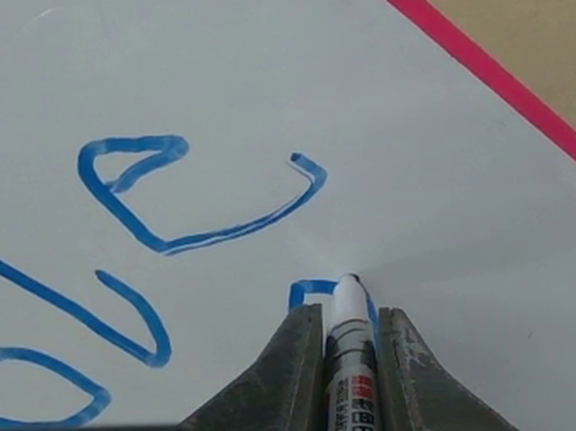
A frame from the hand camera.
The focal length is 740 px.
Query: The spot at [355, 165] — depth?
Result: 17.0cm
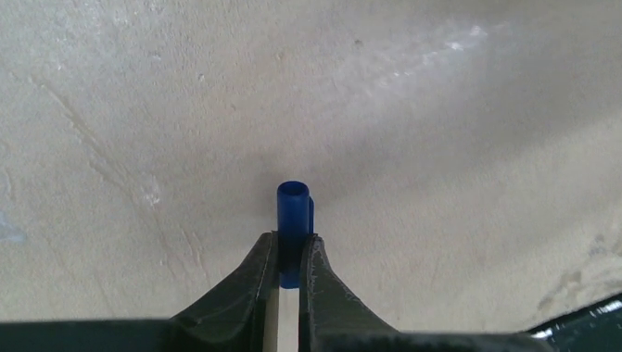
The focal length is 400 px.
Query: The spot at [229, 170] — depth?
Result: 15.1cm
